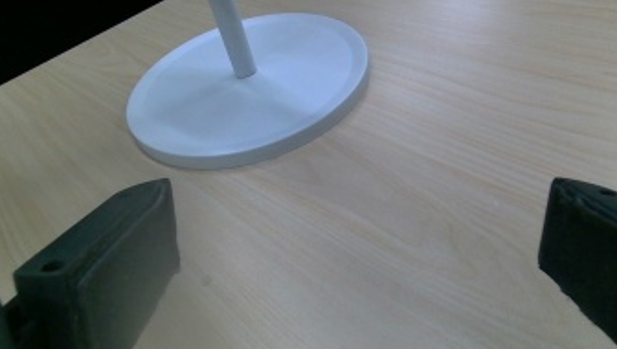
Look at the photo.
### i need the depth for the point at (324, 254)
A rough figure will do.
The camera is separated from the point at (324, 254) by 0.21 m.

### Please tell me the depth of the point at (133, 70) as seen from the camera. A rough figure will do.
The point at (133, 70) sits 0.41 m from the camera.

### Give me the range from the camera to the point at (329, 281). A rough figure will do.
The distance from the camera to the point at (329, 281) comes out to 0.20 m.

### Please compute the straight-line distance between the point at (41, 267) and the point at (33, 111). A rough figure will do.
As the crow flies, the point at (41, 267) to the point at (33, 111) is 0.41 m.

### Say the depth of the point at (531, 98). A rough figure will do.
The point at (531, 98) sits 0.26 m from the camera.

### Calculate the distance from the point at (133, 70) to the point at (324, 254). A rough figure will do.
The actual distance between the point at (133, 70) and the point at (324, 254) is close to 0.31 m.

